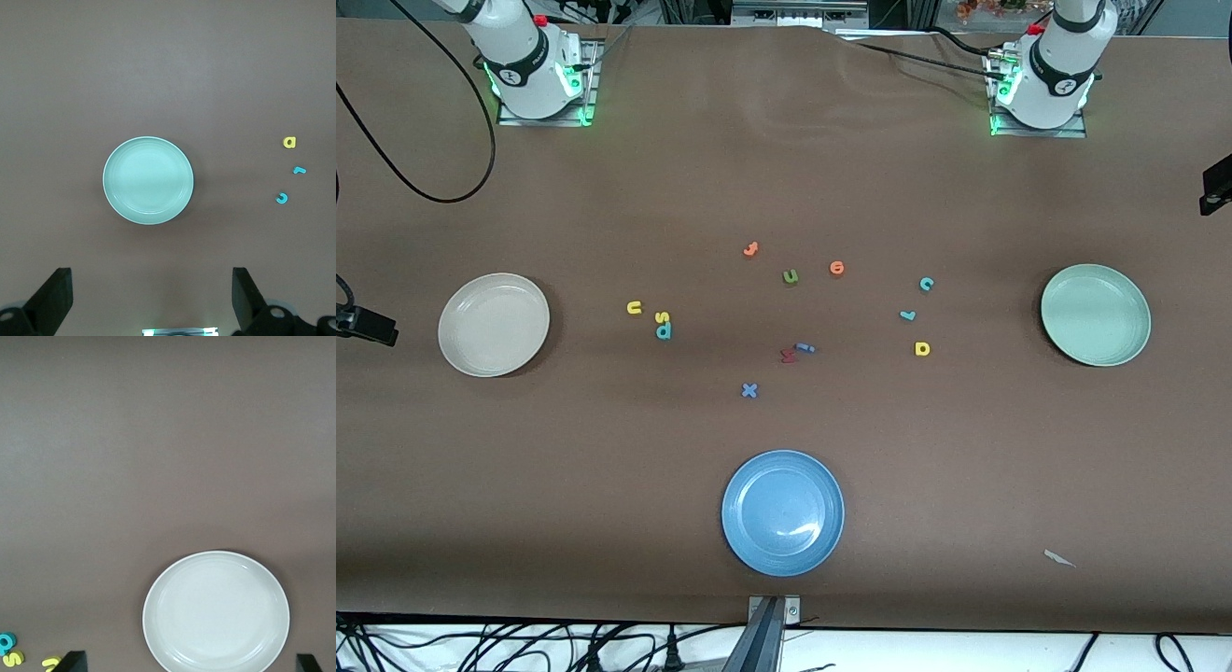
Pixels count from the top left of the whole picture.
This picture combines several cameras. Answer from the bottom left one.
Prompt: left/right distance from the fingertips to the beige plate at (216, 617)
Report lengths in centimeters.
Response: right by 1.1 cm

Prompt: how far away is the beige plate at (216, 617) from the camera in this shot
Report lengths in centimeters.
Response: 49.9 cm

